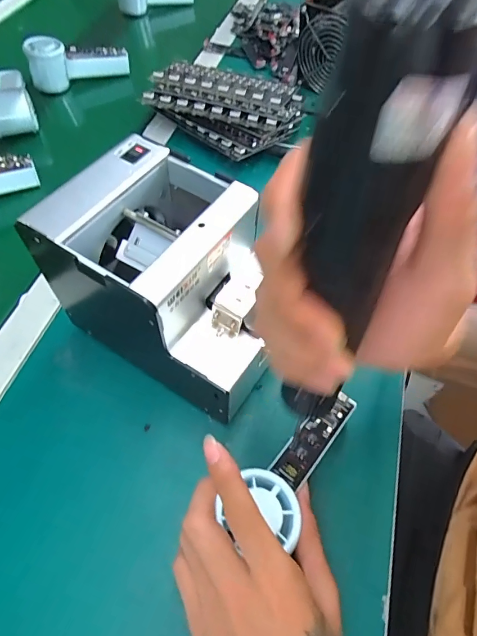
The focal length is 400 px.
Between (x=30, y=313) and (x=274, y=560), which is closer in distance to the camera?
(x=274, y=560)

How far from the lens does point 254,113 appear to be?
515mm

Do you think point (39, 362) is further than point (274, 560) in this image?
Yes

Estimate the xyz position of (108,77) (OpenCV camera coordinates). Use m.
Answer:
(-0.212, -0.391, 0.650)

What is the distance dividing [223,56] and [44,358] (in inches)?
24.19

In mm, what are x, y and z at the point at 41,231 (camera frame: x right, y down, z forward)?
(-132, -58, 268)

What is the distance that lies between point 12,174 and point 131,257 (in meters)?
0.29

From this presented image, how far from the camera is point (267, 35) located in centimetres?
67.9

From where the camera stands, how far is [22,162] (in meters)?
0.49

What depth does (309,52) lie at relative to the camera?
58.1 cm

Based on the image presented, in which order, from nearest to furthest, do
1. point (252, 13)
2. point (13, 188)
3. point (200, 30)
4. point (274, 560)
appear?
point (274, 560) → point (13, 188) → point (252, 13) → point (200, 30)

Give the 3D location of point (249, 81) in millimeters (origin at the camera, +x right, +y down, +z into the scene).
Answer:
(16, -335, 566)

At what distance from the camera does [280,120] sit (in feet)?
1.69

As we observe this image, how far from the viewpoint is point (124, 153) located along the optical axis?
311mm

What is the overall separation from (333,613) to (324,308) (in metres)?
0.20

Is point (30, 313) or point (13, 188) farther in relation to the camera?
point (13, 188)

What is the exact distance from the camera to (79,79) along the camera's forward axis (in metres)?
0.64

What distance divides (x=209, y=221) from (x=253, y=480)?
181 mm

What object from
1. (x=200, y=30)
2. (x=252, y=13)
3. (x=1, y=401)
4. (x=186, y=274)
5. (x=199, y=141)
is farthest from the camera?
(x=200, y=30)

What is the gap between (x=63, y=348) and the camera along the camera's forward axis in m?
0.38

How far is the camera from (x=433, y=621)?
0.39 meters

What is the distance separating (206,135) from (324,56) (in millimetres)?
217

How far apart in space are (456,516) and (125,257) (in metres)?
0.43
